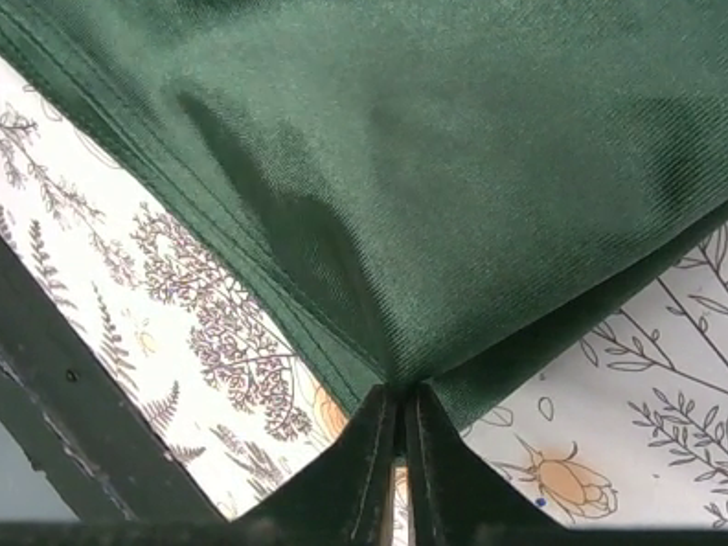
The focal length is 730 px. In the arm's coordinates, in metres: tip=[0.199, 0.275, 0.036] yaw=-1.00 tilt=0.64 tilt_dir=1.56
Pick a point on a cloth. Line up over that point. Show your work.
Cloth: pixel (447, 98)
Where the gripper would land: (453, 350)
Error right in the picture ~ 0.000 m
Error up in the picture ~ 0.059 m
Picture right, in the arm's axes = (cos(yaw), sin(yaw)) = (cos(-1.00), sin(-1.00)) = (0.540, -0.841)
Picture up, in the arm's axes = (-sin(yaw), cos(yaw)) = (0.841, 0.540)
Move = error right * picture right + error up * picture up = 0.000 * (0.540, -0.841) + 0.059 * (0.841, 0.540) = (0.050, 0.032) m
New position = tip + move = (0.199, 0.275) + (0.050, 0.032) = (0.249, 0.307) m
Distance to move = sqrt(0.050**2 + 0.032**2) = 0.059 m
Lined up before the move (within 0.02 m)? 0.059 >= 0.02, so no
